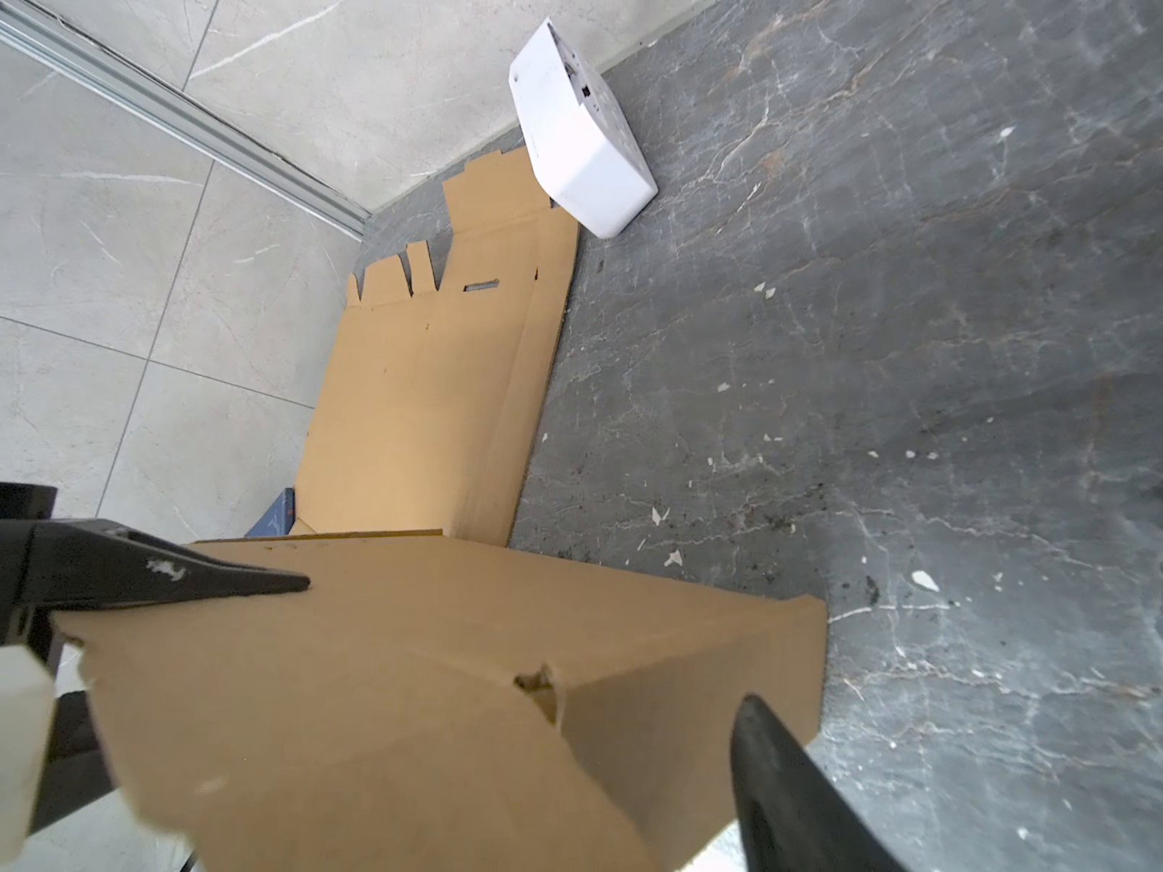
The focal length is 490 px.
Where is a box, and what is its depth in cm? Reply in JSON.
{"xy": [585, 152], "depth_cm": 28.2}
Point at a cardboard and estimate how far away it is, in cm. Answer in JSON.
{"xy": [469, 721], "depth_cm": 8.2}
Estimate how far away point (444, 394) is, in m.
0.454
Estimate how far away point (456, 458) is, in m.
0.416
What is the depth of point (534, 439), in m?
0.356
